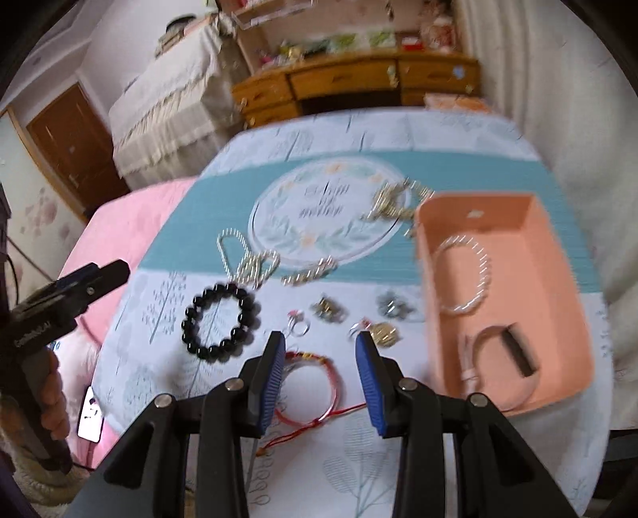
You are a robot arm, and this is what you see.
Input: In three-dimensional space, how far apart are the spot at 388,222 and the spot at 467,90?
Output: 37.4 inches
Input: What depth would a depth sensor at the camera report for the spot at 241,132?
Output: 46.9 inches
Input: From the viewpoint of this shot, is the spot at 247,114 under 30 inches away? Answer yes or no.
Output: no
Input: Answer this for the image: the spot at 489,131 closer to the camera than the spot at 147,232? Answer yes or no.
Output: yes
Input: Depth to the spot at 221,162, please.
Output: 18.2 inches
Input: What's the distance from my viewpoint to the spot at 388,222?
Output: 9.5 inches
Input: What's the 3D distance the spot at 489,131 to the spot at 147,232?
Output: 37.9 inches
